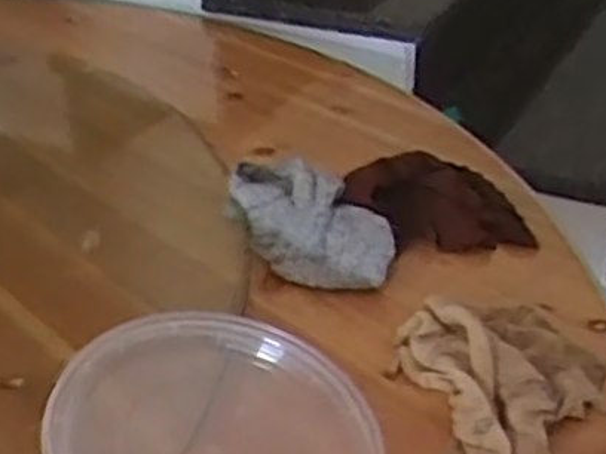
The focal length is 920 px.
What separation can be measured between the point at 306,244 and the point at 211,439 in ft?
0.620

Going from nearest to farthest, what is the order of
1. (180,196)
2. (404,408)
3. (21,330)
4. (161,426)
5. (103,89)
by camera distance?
(161,426) → (404,408) → (21,330) → (180,196) → (103,89)

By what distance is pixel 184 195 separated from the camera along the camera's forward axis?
0.760m

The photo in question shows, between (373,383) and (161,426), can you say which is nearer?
(161,426)

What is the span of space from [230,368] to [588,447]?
0.682 ft

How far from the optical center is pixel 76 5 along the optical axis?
120.8 cm

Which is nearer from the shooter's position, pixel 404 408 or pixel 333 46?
pixel 404 408

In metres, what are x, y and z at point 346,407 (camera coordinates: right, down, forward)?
(0.025, 0.103, 0.529)

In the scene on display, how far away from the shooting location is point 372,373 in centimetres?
57.5

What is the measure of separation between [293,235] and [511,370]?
0.633 feet

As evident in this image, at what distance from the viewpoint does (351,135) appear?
874 mm

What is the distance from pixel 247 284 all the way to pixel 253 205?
64mm

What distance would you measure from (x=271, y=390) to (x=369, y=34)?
63.3cm

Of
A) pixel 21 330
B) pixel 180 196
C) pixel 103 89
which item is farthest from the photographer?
pixel 103 89

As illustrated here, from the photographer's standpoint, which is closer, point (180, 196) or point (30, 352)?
point (30, 352)

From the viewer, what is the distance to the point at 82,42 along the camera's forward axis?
104.8 cm

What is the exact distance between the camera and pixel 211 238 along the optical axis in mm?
694

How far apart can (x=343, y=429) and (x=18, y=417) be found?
7.58 inches

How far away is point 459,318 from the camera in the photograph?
0.570 meters

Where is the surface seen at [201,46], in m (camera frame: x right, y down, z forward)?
(-0.118, -0.210, 1.077)

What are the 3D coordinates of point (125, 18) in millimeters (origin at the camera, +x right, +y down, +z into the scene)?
(-222, -261, 1157)

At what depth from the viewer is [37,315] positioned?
2.061 feet

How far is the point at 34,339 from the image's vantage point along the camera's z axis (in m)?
0.604
